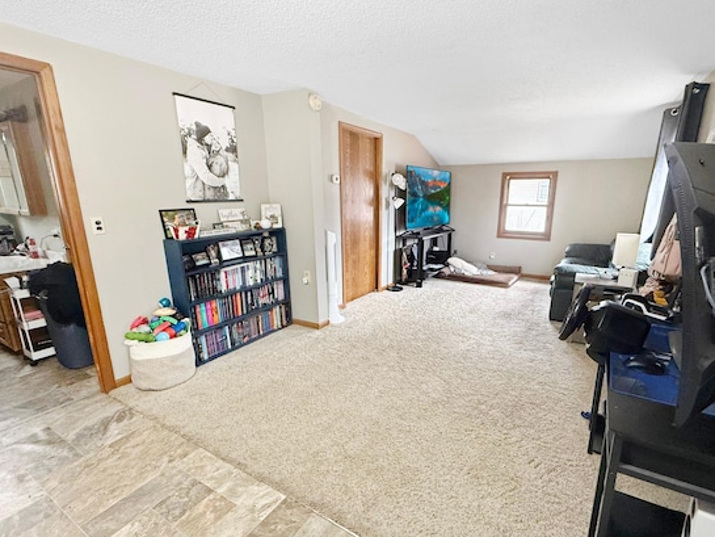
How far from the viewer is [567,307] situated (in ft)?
11.6

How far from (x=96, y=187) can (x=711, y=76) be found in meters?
4.34

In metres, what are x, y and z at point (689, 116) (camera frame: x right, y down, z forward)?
(2.44, -1.11, 2.36)

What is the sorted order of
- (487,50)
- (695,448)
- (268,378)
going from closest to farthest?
(695,448), (487,50), (268,378)

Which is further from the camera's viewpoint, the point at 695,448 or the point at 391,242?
the point at 391,242

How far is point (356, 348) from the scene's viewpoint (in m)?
3.08

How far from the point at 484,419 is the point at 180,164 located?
2886 millimetres

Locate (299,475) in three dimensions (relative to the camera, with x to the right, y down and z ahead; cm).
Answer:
(-28, 103, 169)

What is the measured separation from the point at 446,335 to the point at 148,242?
105 inches

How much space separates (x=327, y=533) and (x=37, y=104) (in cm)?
341

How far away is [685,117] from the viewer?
2363 mm

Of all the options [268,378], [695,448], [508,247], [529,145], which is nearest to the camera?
[695,448]

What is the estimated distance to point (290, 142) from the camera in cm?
329

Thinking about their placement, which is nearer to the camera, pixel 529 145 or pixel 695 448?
pixel 695 448

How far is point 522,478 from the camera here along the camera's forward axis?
1575 millimetres

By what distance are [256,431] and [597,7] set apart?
288 centimetres

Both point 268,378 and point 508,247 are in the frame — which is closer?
point 268,378

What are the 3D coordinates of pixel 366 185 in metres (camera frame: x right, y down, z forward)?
(0.15, -1.05, 4.43)

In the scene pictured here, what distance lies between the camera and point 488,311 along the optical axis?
12.9ft

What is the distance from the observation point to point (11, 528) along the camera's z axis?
1.51 m

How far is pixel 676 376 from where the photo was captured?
111 cm

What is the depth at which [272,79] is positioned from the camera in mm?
2883

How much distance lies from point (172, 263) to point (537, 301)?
4.15 metres
